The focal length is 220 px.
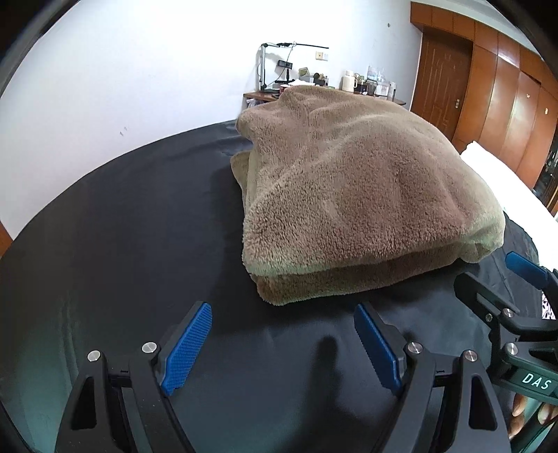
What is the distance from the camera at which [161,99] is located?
103.4 centimetres

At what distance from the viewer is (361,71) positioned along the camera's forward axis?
1753 millimetres

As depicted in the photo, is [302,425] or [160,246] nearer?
[302,425]

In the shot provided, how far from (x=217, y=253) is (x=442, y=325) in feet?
0.685

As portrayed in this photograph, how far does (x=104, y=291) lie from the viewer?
0.148m

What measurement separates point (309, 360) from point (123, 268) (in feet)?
0.617

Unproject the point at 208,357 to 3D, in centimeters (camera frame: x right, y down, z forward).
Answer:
(-5.1, 7.8, 12.4)

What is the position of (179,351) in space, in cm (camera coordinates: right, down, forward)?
(-4.4, 4.6, 7.4)

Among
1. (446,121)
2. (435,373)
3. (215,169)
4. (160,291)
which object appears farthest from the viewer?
(446,121)

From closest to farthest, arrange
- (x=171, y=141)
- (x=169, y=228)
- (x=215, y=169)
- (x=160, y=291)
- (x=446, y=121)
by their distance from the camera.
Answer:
(x=160, y=291)
(x=169, y=228)
(x=215, y=169)
(x=171, y=141)
(x=446, y=121)

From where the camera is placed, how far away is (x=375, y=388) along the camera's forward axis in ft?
0.359

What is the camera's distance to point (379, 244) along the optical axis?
11.0 cm

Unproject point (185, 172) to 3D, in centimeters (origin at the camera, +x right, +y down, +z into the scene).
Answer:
(-14.8, -10.6, 28.7)

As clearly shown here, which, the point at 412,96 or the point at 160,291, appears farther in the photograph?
the point at 412,96

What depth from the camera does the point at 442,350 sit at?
0.119 m

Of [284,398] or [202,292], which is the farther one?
[202,292]

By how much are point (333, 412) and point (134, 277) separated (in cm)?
19.7

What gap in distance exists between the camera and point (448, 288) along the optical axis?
0.157 meters

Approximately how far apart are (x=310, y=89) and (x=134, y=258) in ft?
0.937

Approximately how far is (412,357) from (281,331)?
9.3 cm

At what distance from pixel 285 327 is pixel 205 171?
0.248 m

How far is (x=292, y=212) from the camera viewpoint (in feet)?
0.388

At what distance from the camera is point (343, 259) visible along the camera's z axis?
0.362 ft
